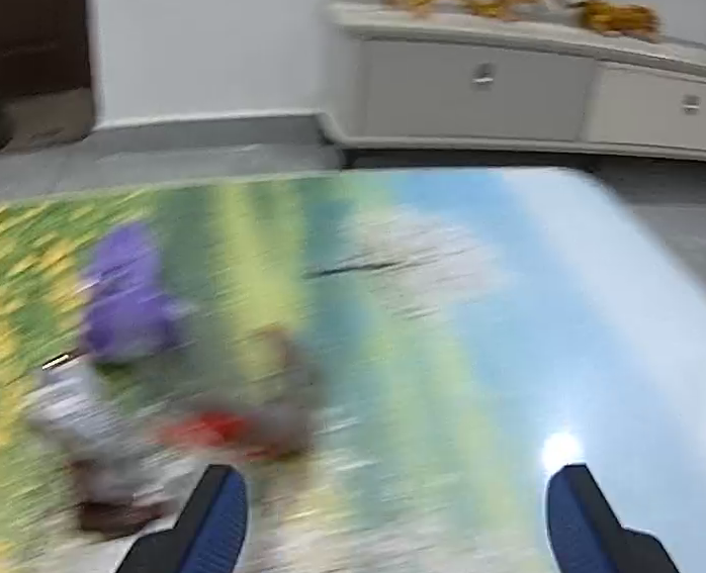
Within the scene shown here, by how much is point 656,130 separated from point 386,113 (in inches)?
29.96

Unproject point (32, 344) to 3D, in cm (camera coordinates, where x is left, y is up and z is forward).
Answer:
(17.2, -2.9, 30.2)

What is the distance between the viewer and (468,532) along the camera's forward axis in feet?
0.745

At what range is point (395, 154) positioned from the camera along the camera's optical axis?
157.3cm

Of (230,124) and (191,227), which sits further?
(230,124)

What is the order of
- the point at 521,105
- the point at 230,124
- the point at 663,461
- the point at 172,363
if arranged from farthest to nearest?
the point at 230,124
the point at 521,105
the point at 172,363
the point at 663,461

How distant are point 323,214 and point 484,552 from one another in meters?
0.261

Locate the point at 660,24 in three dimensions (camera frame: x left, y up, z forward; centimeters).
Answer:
(-92.9, 82.0, 162.4)

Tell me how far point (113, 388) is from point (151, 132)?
1458mm

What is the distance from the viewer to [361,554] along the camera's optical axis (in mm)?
218

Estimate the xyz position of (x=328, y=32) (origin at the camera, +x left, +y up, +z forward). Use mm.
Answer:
(67, 620, 1432)

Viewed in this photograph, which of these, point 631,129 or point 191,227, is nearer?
point 191,227

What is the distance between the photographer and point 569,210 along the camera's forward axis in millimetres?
452

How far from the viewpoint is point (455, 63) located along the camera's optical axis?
51.81 inches

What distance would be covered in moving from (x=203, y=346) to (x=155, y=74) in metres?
1.414

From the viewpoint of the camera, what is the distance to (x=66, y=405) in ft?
0.746

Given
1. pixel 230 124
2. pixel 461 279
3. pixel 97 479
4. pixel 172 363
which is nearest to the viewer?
pixel 97 479

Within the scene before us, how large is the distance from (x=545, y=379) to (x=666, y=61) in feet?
4.743

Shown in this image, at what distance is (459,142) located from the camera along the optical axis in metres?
1.444

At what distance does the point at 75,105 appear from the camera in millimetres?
1893

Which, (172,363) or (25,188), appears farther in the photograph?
(25,188)

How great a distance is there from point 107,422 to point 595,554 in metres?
0.189

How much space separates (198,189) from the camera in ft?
1.461
